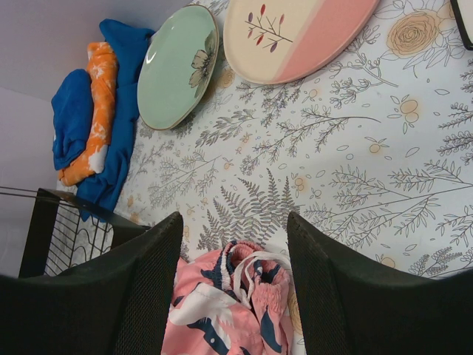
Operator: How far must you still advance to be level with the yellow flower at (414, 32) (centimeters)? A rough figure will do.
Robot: 17
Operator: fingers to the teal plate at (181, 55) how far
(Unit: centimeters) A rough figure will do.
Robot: 39
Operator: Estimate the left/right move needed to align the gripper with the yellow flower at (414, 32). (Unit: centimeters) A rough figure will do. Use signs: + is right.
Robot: 15
